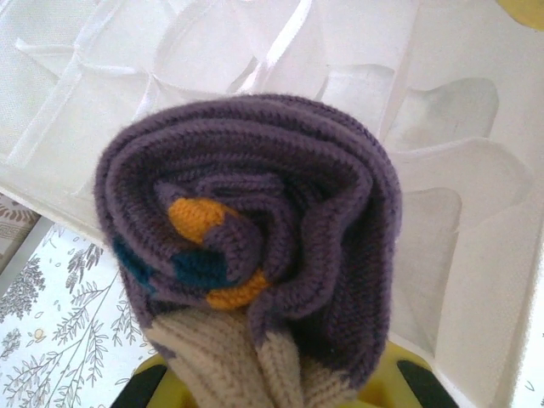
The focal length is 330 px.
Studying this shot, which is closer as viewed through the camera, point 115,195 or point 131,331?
point 115,195

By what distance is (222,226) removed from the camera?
0.062 metres

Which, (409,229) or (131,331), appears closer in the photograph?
(409,229)

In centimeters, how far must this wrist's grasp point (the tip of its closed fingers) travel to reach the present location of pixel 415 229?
13.6

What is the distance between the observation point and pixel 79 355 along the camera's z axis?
0.785 ft

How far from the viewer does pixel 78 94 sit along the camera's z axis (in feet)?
0.654

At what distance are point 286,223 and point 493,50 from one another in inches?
9.03

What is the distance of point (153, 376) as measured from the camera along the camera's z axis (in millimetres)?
61

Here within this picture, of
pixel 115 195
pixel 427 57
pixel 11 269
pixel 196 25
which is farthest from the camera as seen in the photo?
pixel 11 269

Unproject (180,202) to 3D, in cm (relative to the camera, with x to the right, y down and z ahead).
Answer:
(-1.8, 0.0, 6.4)

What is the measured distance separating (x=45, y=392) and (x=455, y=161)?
32.4 cm

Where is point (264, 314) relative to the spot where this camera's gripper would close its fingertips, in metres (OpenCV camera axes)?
(-0.004, -0.014, -0.033)

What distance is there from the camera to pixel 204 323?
0.064 metres

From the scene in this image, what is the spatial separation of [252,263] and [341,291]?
0.018m

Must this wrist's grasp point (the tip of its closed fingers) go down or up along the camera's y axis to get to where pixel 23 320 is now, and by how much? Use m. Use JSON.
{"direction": "down", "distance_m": 0.058}

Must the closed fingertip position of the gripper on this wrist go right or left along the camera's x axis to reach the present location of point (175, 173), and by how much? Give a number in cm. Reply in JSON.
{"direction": "left", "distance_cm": 2.2}

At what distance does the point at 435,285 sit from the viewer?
0.186 m

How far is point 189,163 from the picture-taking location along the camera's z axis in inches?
2.59

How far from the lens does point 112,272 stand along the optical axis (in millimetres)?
252

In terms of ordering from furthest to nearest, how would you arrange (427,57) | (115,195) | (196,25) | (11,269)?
(11,269) > (427,57) > (196,25) > (115,195)

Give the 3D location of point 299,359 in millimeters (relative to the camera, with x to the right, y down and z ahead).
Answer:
(5, 30, 65)

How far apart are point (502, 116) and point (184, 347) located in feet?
0.740

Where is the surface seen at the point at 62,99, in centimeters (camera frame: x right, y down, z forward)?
(-12.8, -6.4, 19.7)

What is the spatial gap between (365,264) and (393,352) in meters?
0.021

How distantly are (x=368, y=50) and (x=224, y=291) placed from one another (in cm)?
22.8

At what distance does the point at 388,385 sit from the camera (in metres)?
0.058

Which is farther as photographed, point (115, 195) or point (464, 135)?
point (464, 135)
